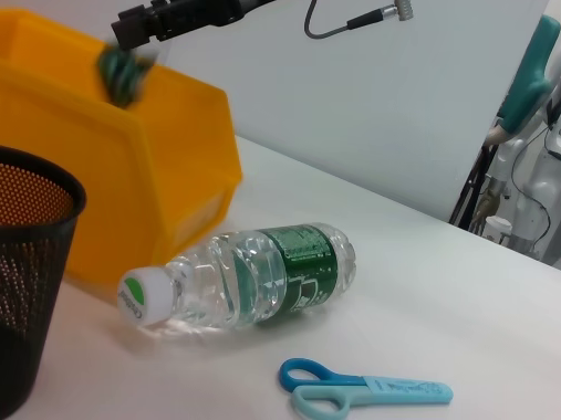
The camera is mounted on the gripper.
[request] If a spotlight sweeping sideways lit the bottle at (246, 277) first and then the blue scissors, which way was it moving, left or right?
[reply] right
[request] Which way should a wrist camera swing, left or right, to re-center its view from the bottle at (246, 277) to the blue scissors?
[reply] right
